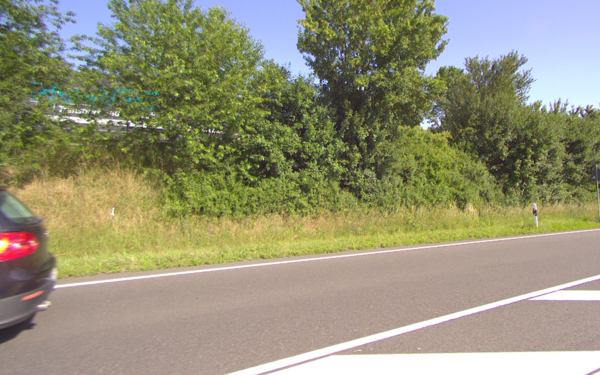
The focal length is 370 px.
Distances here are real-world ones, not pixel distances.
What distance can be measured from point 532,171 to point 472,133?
5.03 m

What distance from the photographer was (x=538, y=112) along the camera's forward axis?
21.0 meters

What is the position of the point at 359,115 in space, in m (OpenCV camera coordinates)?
(2.23, -2.57, 13.54)

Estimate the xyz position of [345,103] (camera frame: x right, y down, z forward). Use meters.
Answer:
(1.78, -3.12, 14.13)

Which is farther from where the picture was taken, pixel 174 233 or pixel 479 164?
pixel 479 164

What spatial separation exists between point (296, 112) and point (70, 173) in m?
7.48

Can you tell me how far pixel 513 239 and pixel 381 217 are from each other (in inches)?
155

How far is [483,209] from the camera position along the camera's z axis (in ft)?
57.9

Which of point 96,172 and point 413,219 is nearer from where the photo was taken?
point 96,172

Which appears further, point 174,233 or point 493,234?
point 493,234

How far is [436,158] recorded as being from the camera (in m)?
16.8

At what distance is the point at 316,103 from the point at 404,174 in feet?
17.3

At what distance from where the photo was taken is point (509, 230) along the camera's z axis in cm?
1231

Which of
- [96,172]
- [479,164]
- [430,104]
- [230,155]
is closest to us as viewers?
[96,172]

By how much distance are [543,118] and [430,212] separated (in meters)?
11.2

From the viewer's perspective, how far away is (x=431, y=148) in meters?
18.0

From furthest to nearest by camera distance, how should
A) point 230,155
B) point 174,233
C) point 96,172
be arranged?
point 230,155 → point 96,172 → point 174,233

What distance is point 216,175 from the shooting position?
11.3 meters

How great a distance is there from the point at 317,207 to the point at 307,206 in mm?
384

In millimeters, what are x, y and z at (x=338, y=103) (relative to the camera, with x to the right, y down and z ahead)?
(1528, -3158, 14336)

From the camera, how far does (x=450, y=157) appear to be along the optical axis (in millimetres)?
18633

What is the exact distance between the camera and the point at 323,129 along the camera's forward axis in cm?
1282

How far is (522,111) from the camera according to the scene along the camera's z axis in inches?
853
